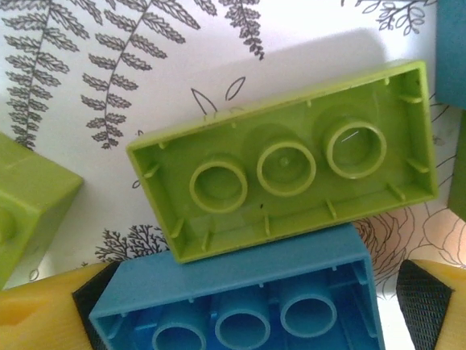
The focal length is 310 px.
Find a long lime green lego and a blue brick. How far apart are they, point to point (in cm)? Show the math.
Long lime green lego: at (310, 160), depth ~ 6.9 cm
Blue brick: at (306, 285), depth ~ 7.3 cm
Gap in the image plane ~ 2.9 cm
Depth gap = 7.3 - 6.9 = 0.4 cm
Straight-line distance = sqrt(gap in the image plane**2 + depth gap**2) = sqrt(2.9**2 + 0.4**2) = 2.9 cm
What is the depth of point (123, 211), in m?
0.087
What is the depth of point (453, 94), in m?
0.070
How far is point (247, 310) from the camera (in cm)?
7.2
